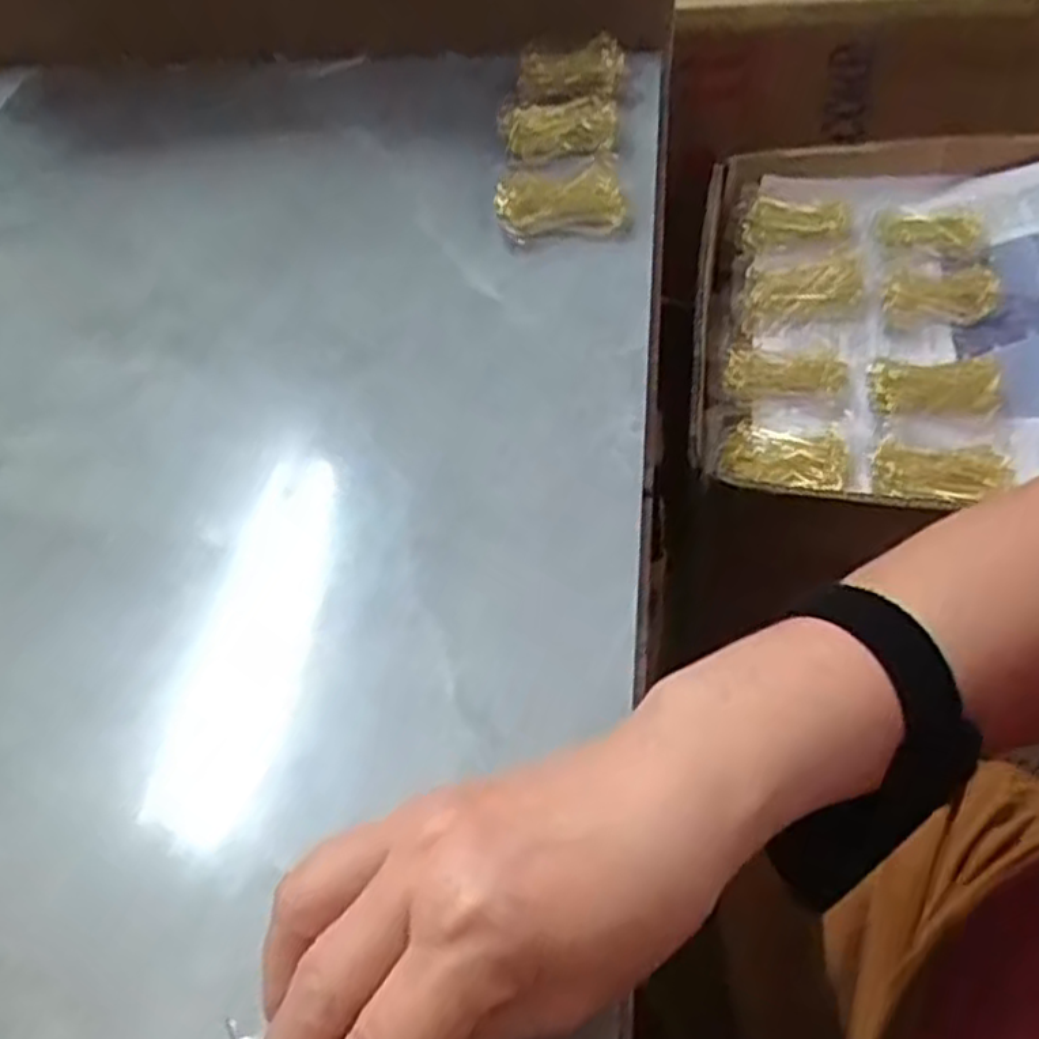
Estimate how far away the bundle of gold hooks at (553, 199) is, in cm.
50.6
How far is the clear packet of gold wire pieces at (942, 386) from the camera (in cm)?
53.4
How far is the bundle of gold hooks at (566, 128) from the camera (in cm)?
56.7
